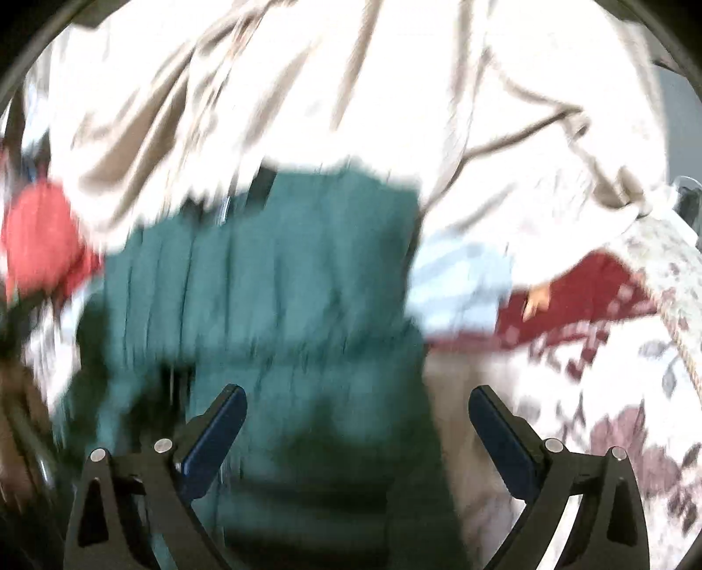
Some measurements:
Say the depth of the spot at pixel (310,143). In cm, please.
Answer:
Its depth is about 32.7 cm.
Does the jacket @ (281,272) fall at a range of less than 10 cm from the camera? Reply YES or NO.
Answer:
NO
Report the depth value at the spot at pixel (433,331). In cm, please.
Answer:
Roughly 26.9 cm.
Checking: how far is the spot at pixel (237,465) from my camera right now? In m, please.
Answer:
Approximately 0.149 m.
